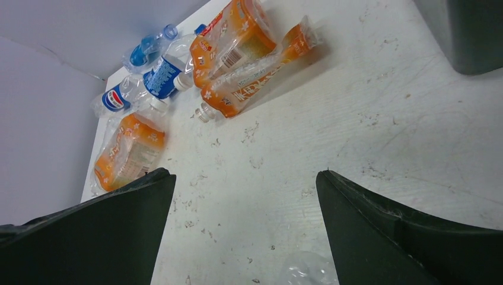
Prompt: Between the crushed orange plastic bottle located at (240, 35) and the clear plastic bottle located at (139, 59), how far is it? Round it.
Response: ~38 centimetres

